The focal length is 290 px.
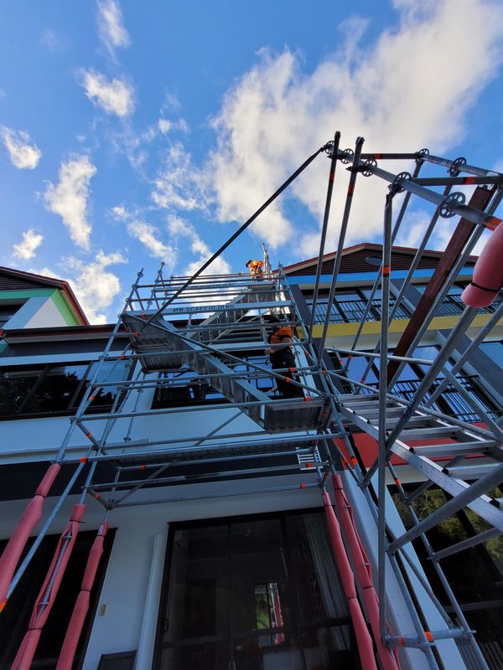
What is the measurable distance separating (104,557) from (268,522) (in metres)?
2.97

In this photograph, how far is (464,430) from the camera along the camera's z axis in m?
2.58

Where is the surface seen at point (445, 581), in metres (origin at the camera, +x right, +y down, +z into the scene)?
(2.01, 2.55, 3.00)

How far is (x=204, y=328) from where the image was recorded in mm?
5723

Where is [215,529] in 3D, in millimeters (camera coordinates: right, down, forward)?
(-704, 3760, 5598)

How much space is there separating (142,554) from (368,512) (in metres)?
3.97

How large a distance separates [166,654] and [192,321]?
6744 mm

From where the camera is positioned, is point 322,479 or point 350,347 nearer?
point 322,479

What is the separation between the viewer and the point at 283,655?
4340mm

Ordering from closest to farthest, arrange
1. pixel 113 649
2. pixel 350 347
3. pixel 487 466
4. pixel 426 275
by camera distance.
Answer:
pixel 487 466 → pixel 113 649 → pixel 350 347 → pixel 426 275

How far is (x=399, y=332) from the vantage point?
848 cm

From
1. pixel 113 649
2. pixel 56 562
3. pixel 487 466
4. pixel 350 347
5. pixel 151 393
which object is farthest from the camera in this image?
pixel 350 347

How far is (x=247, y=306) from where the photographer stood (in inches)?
217

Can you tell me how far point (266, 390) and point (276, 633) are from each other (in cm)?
402

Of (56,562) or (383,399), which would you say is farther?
(56,562)

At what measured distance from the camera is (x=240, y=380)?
4398mm

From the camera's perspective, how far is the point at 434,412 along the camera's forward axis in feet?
9.46

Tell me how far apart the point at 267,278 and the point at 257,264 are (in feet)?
5.89

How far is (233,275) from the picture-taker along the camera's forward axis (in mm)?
7820

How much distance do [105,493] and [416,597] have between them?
16.4 feet

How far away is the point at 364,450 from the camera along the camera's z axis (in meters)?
5.35

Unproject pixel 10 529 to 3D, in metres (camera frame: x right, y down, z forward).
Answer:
(-4.48, 3.62, 5.39)

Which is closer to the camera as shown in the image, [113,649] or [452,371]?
[452,371]
